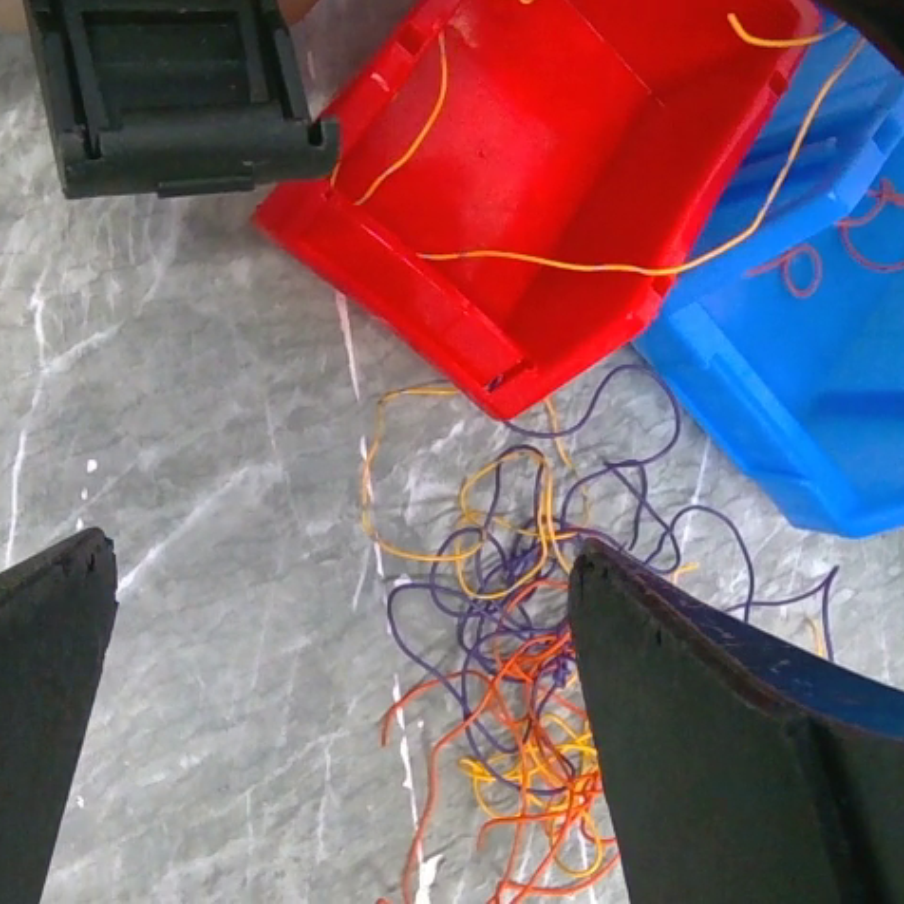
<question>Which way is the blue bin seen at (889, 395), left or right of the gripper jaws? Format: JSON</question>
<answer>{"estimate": "right"}</answer>
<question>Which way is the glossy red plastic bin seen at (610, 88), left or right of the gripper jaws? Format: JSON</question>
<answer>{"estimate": "right"}</answer>
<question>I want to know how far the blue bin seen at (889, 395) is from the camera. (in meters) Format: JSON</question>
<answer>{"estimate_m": 0.372}</answer>
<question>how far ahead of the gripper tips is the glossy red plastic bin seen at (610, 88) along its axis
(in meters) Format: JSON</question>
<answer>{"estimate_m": 0.263}</answer>
